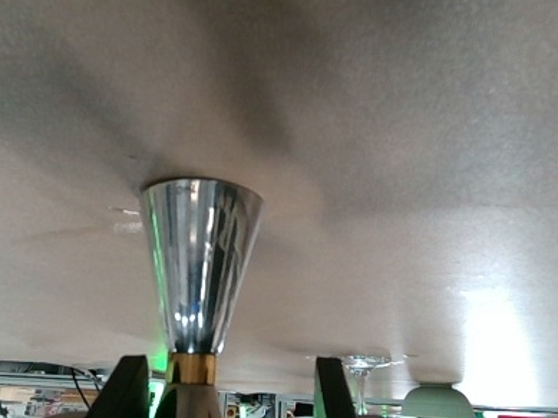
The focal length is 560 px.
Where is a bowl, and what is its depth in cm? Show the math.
Location: (435, 401)
Opposite edges: (402, 405), (468, 401)
Size in pixels = √((468 - 402)² + (405 - 401)²) = 66 px
Actual size ≈ 11.6 cm
Distance = focal length · actual size / size in pixels = 560 · 11.6 / 66 = 98.4 cm
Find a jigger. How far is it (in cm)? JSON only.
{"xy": [200, 263], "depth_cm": 15.8}
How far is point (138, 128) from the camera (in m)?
0.137
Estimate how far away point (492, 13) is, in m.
0.092
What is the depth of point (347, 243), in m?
0.217
